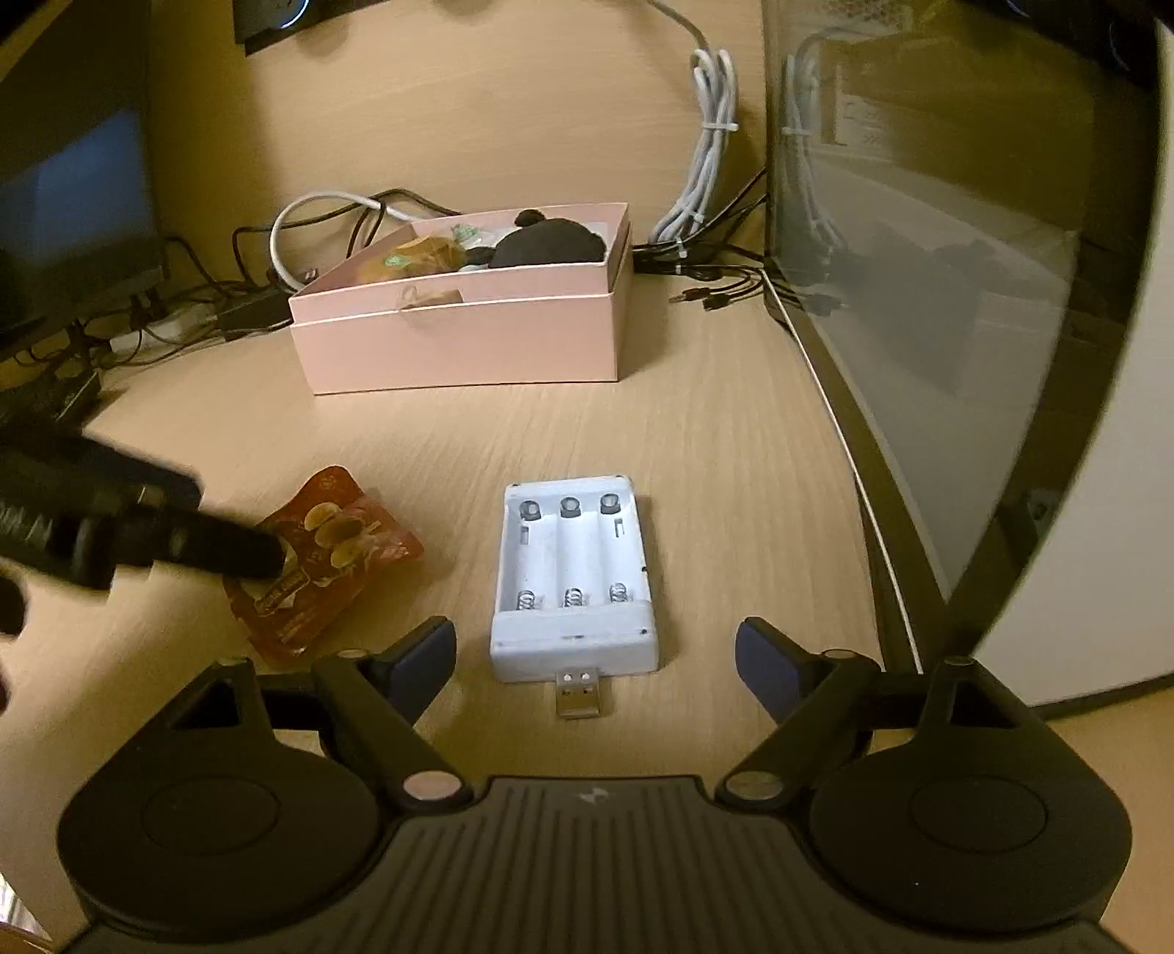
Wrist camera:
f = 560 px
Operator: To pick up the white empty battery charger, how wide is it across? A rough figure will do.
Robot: Approx. 49 millimeters.
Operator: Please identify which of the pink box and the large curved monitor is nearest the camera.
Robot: The large curved monitor.
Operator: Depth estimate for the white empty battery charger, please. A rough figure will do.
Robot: Approx. 180 millimeters.
